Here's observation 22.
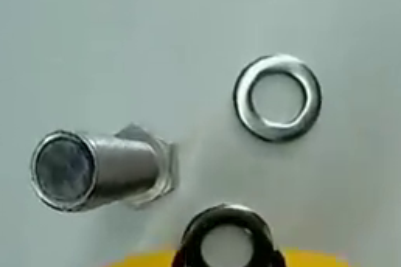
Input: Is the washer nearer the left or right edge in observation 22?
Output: Right
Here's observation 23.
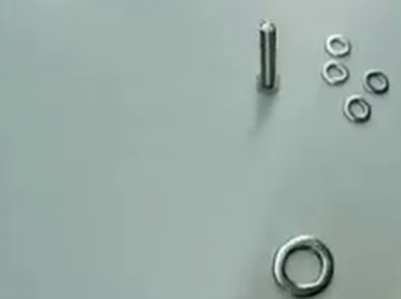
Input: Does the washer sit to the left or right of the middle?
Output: Right
